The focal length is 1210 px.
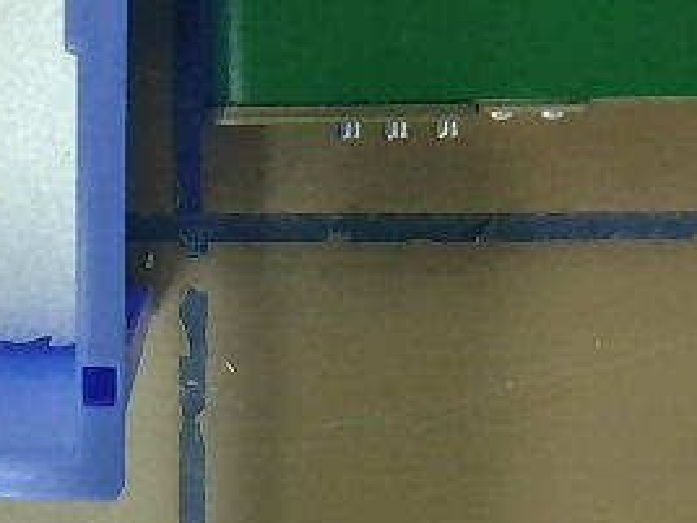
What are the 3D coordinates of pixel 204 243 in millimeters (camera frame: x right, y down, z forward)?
(-51, -7, 427)

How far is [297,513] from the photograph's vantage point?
44.4 centimetres

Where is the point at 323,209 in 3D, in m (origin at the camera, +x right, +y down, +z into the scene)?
(-0.009, -0.018, 0.431)

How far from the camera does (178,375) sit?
1.417 ft

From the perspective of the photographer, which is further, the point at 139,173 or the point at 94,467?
the point at 139,173

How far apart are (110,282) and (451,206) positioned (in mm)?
174

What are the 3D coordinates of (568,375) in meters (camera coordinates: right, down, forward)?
(0.079, 0.042, 0.448)

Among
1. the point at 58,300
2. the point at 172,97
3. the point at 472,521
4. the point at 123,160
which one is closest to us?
the point at 123,160

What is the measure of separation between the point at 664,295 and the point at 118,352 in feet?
0.752

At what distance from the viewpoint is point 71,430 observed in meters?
0.315

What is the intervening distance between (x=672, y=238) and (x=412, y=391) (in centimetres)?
10.5

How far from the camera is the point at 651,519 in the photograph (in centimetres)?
45.9

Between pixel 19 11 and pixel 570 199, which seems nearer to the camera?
pixel 19 11

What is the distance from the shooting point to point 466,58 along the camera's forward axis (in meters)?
0.353

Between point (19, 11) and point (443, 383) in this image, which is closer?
point (19, 11)

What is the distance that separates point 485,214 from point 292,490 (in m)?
0.121

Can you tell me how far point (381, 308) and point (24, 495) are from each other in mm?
178

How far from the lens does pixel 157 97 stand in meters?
0.419

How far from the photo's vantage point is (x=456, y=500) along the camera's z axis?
45.0cm

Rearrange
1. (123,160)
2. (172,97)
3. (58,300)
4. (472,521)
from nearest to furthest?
1. (123,160)
2. (58,300)
3. (172,97)
4. (472,521)

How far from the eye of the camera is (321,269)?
1.422 feet

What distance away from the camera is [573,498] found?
455mm

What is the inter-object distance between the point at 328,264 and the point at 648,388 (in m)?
0.125
